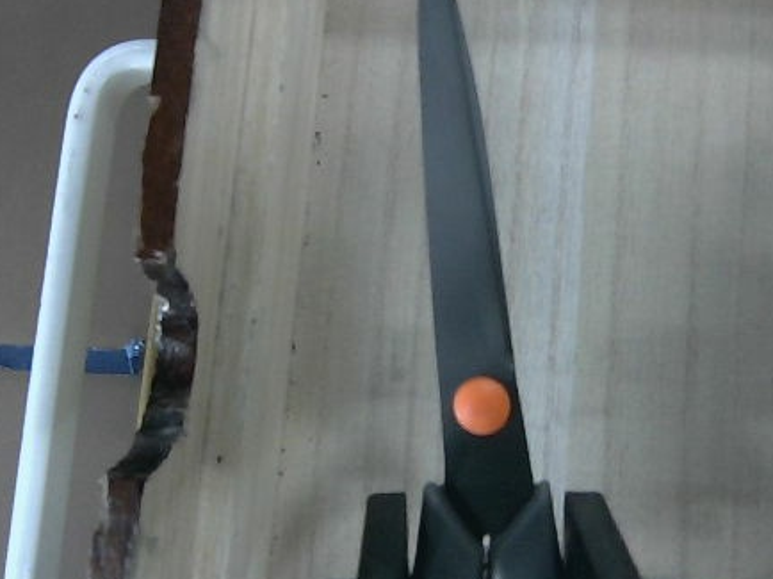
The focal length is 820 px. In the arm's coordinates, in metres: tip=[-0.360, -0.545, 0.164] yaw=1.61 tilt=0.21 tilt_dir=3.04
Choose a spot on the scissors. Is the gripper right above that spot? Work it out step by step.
Scissors: at (460, 269)
Going straight down, the gripper lands at: (483, 548)
Offset right in the image ≈ -0.004 m
Offset up in the image ≈ 0.054 m
Image right, in the arm's axes = (cos(yaw), sin(yaw)) = (cos(1.61), sin(1.61)) = (-0.039, 0.999)
Image up, in the arm's axes = (-sin(yaw), cos(yaw)) = (-0.999, -0.039)
Move = offset right * image right + offset up * image up = -0.004 * (-0.039, 0.999) + 0.054 * (-0.999, -0.039) = (-0.054, -0.006) m
Target = tip + move = (-0.360, -0.545) + (-0.054, -0.006) = (-0.414, -0.551) m
Distance to move = sqrt((-0.054)^2 + (-0.006)^2) = 0.054 m
Lined up (within 0.02 m)? 0.054 >= 0.02, so no
